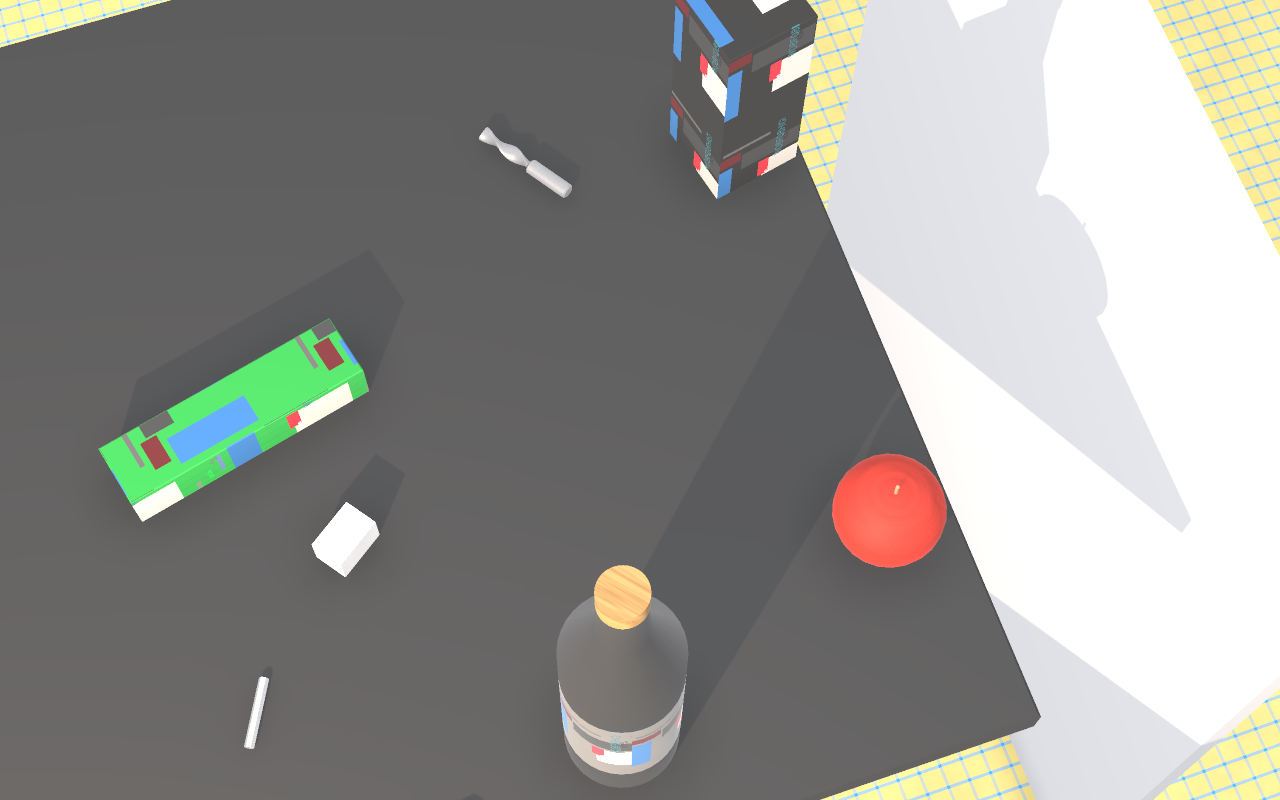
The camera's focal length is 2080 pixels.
Question: What's the distance to the block at (345, 539) from the camera position?
Options: 0.95 metres | 1.39 metres | 0.45 metres | 0.65 metres
Answer: 1.39 metres

Question: What's the distance to the spot at (163, 158) from the camera position?
Options: 5.95 metres | 3.02 metres | 1.53 metres
Answer: 1.53 metres

Question: What's the distance to the spot at (112, 254) from the camera position?
Options: 2.92 metres | 1.50 metres
Answer: 1.50 metres

Question: What's the distance to the bottle at (622, 681) from the camera position?
Options: 1.16 metres | 2.34 metres
Answer: 1.16 metres

Question: What's the distance to the spot at (1054, 627) from the camera position?
Options: 3.59 metres | 1.98 metres
Answer: 1.98 metres

